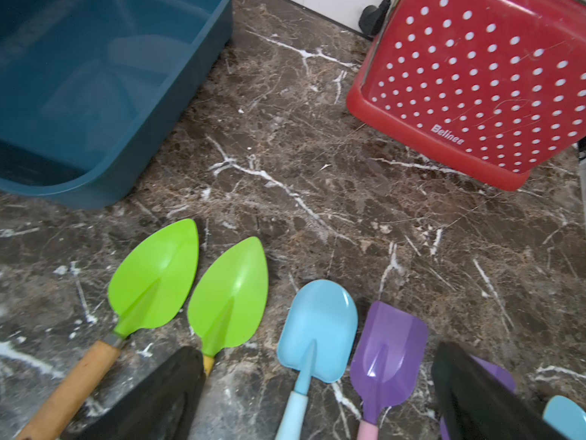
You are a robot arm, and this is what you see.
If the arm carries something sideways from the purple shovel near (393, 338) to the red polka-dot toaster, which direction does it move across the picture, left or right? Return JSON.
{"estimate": "right"}

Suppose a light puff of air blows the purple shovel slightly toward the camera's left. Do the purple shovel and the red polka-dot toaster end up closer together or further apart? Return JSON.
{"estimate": "further apart"}

